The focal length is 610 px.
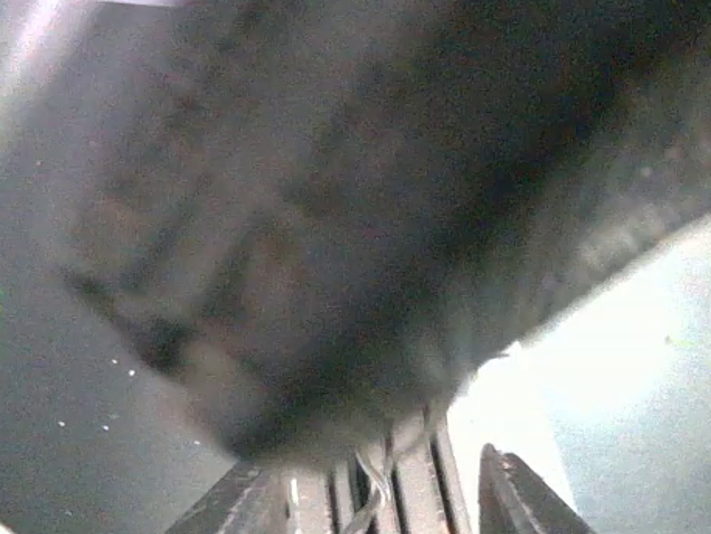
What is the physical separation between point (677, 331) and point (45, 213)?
0.49 metres

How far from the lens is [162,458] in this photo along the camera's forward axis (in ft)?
1.14

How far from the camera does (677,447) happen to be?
0.42 m

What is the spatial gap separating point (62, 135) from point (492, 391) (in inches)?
14.95

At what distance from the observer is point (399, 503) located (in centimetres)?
35.9

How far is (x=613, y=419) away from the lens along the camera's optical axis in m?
0.42

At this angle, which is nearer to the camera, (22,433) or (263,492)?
(263,492)

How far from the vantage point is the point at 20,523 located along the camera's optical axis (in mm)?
314

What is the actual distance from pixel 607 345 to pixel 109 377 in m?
0.35

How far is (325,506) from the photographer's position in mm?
351

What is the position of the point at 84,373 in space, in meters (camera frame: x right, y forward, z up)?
(-0.162, 0.370, -0.064)

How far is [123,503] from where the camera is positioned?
329 millimetres

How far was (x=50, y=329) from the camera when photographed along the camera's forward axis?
382 mm

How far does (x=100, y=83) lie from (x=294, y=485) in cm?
38.0

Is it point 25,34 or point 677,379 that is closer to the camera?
point 677,379

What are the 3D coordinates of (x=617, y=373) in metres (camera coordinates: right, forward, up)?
(0.196, 0.446, -0.080)

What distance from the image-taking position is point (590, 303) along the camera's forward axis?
0.48m

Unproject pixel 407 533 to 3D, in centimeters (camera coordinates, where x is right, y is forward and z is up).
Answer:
(3.0, 34.9, -15.4)

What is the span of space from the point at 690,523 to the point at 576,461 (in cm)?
8.2

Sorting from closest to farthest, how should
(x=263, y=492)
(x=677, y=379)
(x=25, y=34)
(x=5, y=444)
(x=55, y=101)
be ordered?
(x=263, y=492)
(x=5, y=444)
(x=677, y=379)
(x=55, y=101)
(x=25, y=34)

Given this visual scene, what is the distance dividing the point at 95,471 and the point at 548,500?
1.057 ft

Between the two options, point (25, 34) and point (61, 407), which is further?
point (25, 34)

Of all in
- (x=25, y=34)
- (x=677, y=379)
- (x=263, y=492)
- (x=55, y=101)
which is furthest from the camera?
(x=25, y=34)
